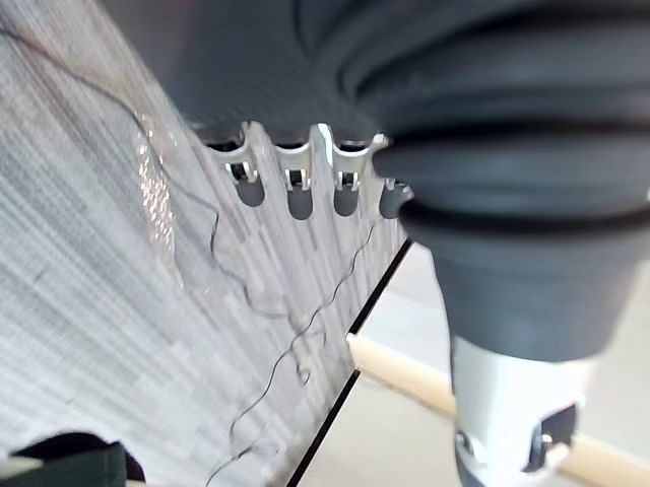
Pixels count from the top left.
1. Pixel (92, 238) — depth, in cm?
57.3
2. Is pixel (43, 131) nearer to the point the photo was taken from than pixel (295, 441)?
yes
3. Give me the range from the camera to pixel (306, 308). In cm, please.
121.1
4. i need the depth for pixel (52, 423)
In cm, please.
58.6
5. Report the depth value at pixel (258, 454). In cm, please.
117.0
6. Say the depth of pixel (28, 95). In cm, please.
45.3
7. Checking: how far is pixel (295, 441) from pixel (28, 95), in cm?
147.2
